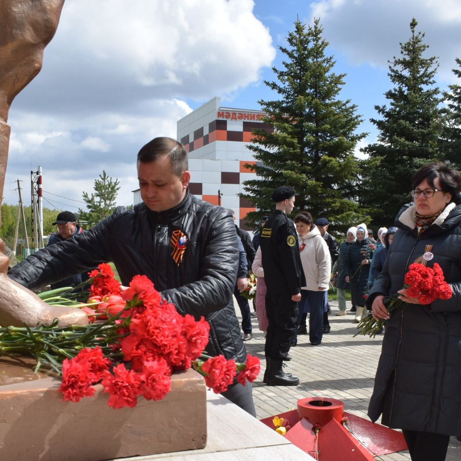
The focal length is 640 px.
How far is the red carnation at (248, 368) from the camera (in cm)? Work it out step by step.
Opposite edges: (257, 357), (242, 385)
Physical span ~ 11.4 cm
Apparent span = sqrt((257 - 242)**2 + (385 - 357)**2) = 32 px
Distance from the camera = focal length * physical span / apparent span = 640 * 11.4 / 32 = 228.0 cm
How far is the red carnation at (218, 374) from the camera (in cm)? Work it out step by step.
Opposite edges: (218, 355), (218, 393)
Physical span ~ 12.8 cm
Apparent span = 393 - 355 = 38 px
Distance from the camera = focal length * physical span / apparent span = 640 * 12.8 / 38 = 215.6 cm
